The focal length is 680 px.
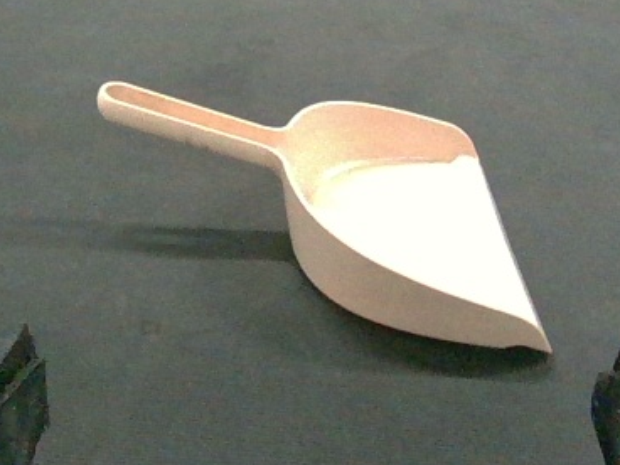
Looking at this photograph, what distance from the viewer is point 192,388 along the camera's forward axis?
0.358 m

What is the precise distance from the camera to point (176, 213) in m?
0.490

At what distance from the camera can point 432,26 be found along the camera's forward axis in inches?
36.02

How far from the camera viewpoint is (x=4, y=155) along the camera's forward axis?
0.542 meters

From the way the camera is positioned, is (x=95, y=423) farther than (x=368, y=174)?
No

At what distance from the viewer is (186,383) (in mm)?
360

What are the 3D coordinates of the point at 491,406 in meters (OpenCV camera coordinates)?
(0.093, 0.090, 0.362)

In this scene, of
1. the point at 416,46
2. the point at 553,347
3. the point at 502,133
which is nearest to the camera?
the point at 553,347

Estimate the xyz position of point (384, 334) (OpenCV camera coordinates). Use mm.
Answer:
(43, 58, 399)

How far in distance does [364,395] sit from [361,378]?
0.036ft

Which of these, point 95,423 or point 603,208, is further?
point 603,208

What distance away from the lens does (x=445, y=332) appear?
392mm

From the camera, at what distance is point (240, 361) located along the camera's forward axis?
0.376 meters

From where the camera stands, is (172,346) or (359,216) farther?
(359,216)

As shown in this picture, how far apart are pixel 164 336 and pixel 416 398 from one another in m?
0.143

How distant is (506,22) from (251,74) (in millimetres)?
417

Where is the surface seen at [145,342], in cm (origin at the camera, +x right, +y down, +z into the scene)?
(-9.2, 6.2, 38.2)

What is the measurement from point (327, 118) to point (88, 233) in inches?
7.52

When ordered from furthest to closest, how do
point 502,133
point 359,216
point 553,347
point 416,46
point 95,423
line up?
1. point 416,46
2. point 502,133
3. point 359,216
4. point 553,347
5. point 95,423

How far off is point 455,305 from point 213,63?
0.485 m

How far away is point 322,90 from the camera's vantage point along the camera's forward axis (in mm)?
709

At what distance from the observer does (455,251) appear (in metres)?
0.464

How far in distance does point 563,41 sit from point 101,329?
0.743m
